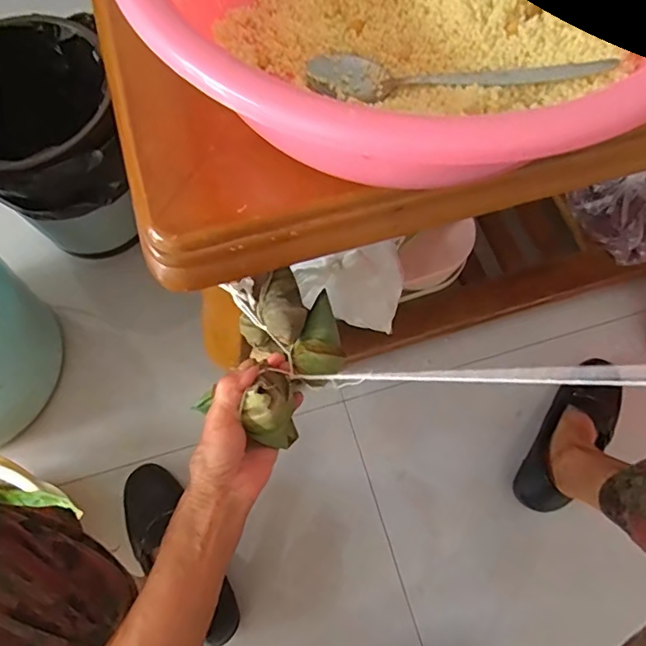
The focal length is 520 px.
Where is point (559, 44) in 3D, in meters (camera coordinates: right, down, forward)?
(0.144, -0.169, 0.315)

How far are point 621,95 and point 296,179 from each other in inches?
7.17

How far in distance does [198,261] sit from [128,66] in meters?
0.155

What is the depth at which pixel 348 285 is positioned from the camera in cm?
60.9

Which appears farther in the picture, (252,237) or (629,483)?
(629,483)

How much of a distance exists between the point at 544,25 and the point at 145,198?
10.78 inches

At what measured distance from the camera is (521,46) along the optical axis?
321mm

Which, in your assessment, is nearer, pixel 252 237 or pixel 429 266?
pixel 252 237

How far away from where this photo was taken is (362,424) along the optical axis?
708 millimetres

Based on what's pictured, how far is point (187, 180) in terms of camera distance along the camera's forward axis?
13.67 inches

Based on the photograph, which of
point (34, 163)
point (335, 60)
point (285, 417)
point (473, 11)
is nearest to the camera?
point (473, 11)

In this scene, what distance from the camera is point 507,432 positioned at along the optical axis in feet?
2.428

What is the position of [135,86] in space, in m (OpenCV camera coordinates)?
(-0.132, -0.166, 0.366)

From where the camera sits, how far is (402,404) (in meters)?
0.698

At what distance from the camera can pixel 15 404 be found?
2.144 feet

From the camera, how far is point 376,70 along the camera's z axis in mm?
362

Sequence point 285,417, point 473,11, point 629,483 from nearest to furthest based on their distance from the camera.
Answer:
point 473,11 < point 285,417 < point 629,483

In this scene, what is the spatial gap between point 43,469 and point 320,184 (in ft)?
2.020

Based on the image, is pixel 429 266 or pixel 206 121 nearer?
pixel 206 121

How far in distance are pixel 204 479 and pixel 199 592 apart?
7.3 cm

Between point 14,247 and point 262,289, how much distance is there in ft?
1.951

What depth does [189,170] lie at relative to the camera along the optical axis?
1.143 feet

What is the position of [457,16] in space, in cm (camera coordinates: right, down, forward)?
(8.6, -19.5, 33.2)
